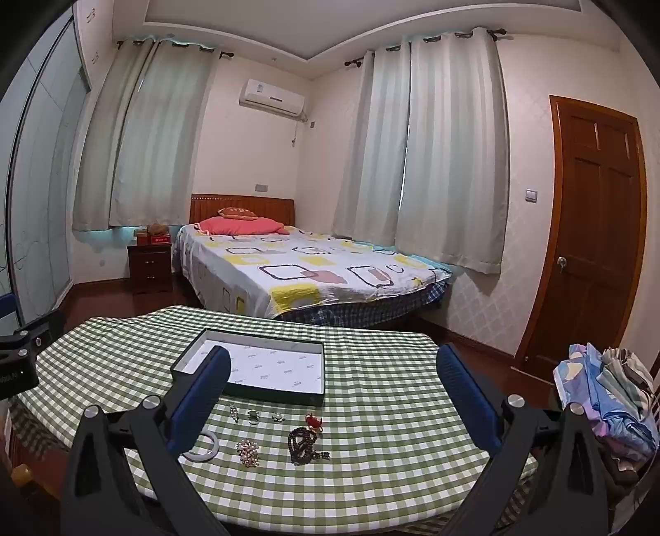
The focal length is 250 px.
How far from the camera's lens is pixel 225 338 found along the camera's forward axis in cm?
62.8

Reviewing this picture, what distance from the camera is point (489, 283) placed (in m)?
1.59

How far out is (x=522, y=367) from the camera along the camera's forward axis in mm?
1372

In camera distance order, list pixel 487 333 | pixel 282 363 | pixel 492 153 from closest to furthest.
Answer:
pixel 282 363
pixel 492 153
pixel 487 333

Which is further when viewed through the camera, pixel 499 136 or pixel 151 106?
pixel 151 106

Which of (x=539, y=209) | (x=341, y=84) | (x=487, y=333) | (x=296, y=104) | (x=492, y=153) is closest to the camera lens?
(x=539, y=209)

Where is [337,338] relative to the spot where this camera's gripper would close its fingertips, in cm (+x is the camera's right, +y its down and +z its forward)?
(1.3, 15.7, 64.8)

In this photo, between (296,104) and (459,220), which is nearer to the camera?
(459,220)

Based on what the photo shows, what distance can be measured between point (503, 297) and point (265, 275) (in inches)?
62.25

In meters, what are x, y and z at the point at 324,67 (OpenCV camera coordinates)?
(-0.110, -2.728, 2.453)

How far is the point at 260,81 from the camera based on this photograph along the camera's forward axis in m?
2.31

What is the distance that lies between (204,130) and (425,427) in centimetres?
310.5

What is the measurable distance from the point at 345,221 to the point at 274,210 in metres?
1.08

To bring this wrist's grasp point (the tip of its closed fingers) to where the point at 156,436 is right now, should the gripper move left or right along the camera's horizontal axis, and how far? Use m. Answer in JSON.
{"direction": "left", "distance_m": 0.053}

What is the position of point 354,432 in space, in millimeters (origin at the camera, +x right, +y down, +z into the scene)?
(38, 280, 394)

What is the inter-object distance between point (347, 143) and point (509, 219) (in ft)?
6.13

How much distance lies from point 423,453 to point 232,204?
292.5cm

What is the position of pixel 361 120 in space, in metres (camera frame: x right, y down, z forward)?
(0.286, -1.582, 2.200)

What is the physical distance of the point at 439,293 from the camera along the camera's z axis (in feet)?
5.36

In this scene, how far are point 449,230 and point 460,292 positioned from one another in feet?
1.57

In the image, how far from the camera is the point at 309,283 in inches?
40.11

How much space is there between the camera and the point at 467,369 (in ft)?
0.29

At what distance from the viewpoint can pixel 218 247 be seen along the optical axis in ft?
5.16

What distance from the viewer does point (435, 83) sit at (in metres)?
1.57

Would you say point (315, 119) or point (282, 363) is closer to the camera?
point (282, 363)

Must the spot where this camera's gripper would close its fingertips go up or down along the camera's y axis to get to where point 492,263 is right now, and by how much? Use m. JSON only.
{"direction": "up", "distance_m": 0.131}

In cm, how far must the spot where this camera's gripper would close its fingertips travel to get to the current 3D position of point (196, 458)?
35.0
